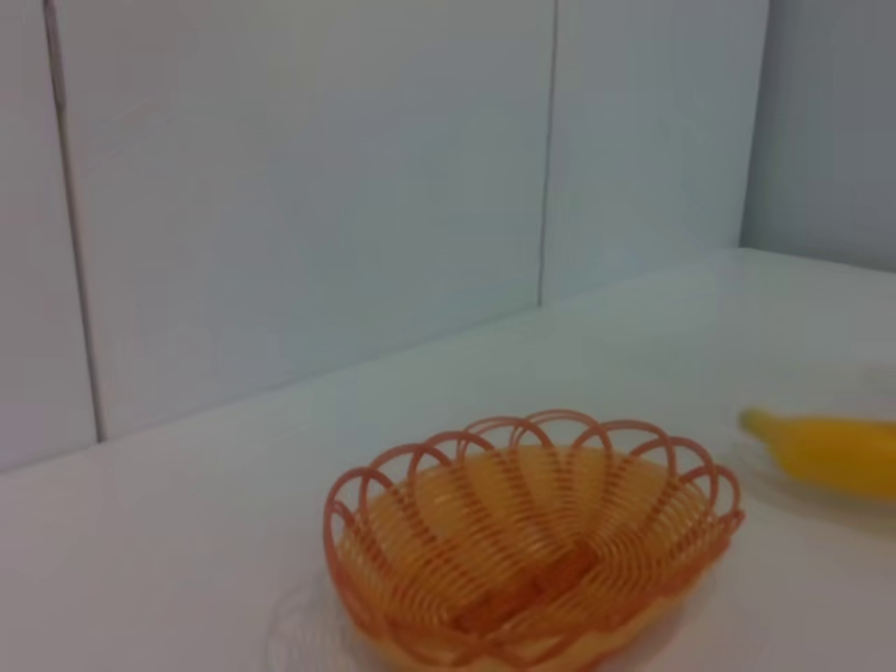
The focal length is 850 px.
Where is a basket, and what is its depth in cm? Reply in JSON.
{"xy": [532, 538], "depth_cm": 36.0}
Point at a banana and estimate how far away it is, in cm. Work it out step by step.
Pixel: (825, 452)
Endpoints: (815, 484), (821, 417)
Size in pixels = √((821 − 815)² + (484 − 417)²) = 67 px
Actual size ≈ 3.3 cm
Distance = focal length × actual size ÷ size in pixels = 850 × 3.3 ÷ 67 = 41.9 cm
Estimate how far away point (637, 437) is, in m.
0.485
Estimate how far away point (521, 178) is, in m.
0.671
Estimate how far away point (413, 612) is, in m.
0.308
